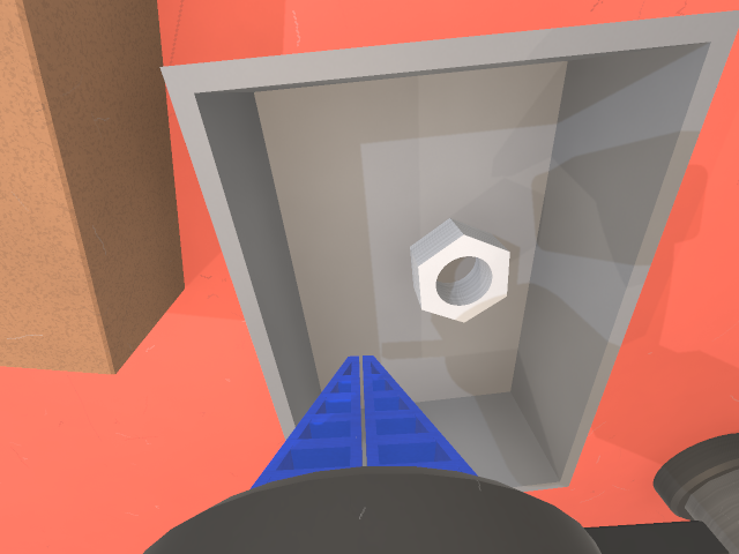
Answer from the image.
Looking at this frame, how far are the fingertips from the bin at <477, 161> (mm)?
around 96 mm
Does reaching the nut mean moving the hand left or right?
right
From where the fingers are now, what move reaches pixel <658, 106>? Give all three directions. Use mm.
81 mm right, 76 mm up, 12 mm forward
